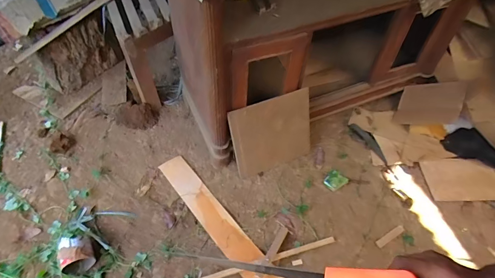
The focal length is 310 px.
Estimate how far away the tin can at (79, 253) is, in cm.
112.0
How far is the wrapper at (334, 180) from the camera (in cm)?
133.1
